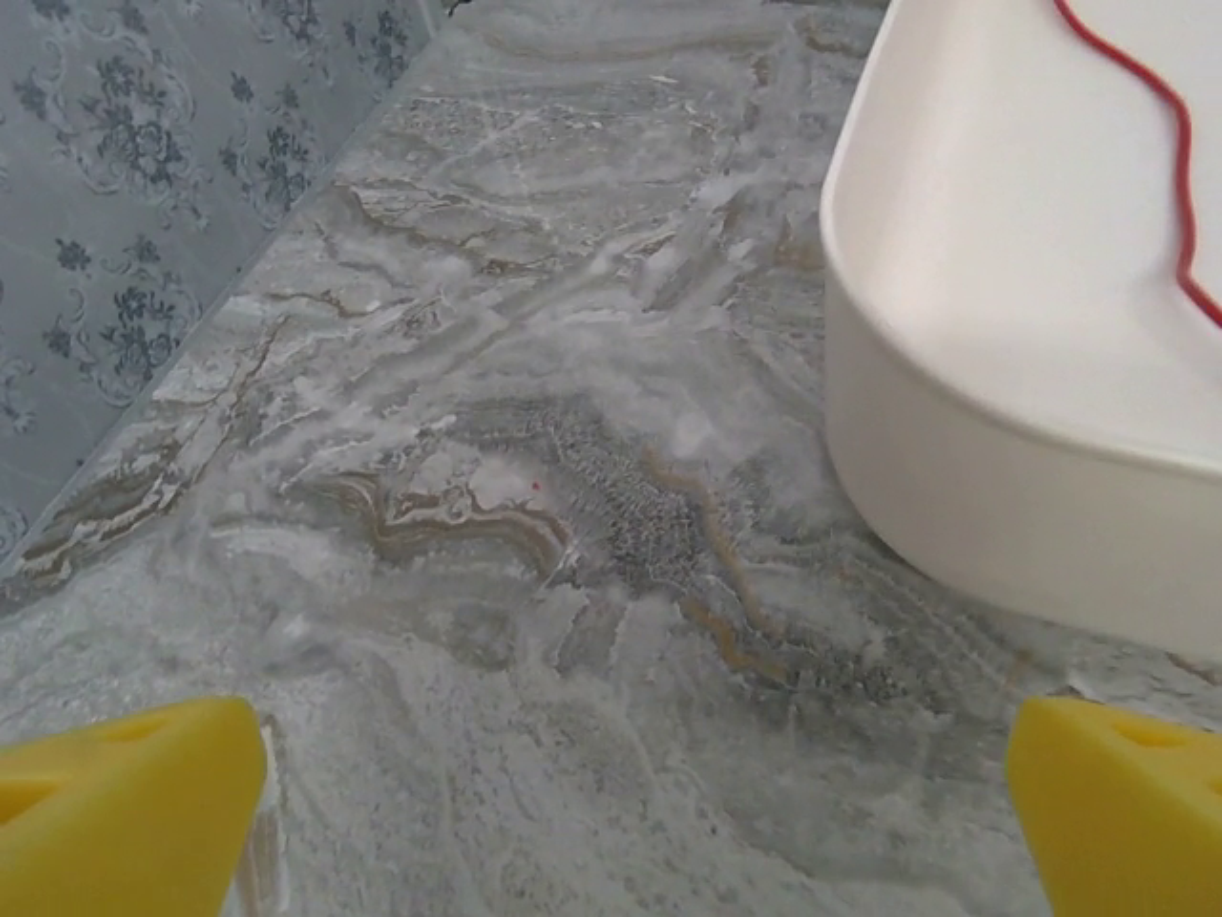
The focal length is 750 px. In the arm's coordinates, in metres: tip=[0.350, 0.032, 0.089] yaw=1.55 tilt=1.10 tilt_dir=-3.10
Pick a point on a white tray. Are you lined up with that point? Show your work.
White tray: at (1024, 371)
Where the gripper would land if lowered straight down: (675, 847)
Offset right in the picture: about 0.098 m
Offset up in the picture: about 0.108 m
Picture right, in the arm's axes = (cos(yaw), sin(yaw)) = (cos(1.55), sin(1.55)) = (0.021, 1.000)
Picture up, in the arm's axes = (-sin(yaw), cos(yaw)) = (-1.000, 0.021)
Move = offset right * picture right + offset up * picture up = 0.098 * (0.021, 1.000) + 0.108 * (-1.000, 0.021) = (-0.106, 0.100) m
New position = tip + move = (0.350, 0.032) + (-0.106, 0.100) = (0.244, 0.132) m
Length of the move = sqrt((-0.106)^2 + 0.100^2) = 0.146 m
Lined up (within 0.02 m)? 0.146 >= 0.02, so no
